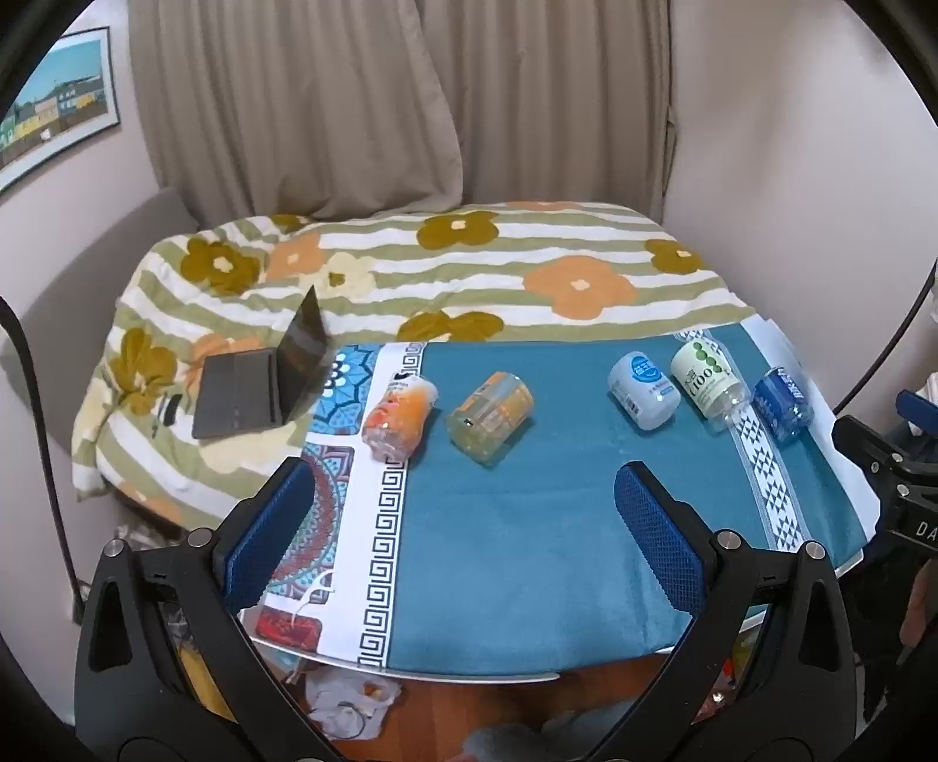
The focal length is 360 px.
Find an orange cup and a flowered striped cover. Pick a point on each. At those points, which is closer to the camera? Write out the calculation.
Orange cup: pixel (398, 415), depth ≈ 34.5 cm
Flowered striped cover: pixel (440, 263), depth ≈ 99.3 cm
Depths: 34.5 < 99.3
Closer to the camera: orange cup
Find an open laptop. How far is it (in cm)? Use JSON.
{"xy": [264, 381], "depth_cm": 73.2}
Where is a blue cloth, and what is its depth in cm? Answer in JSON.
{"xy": [527, 528], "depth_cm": 30.8}
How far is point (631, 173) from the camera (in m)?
1.30
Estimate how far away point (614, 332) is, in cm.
75.5
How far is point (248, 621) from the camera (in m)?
0.23
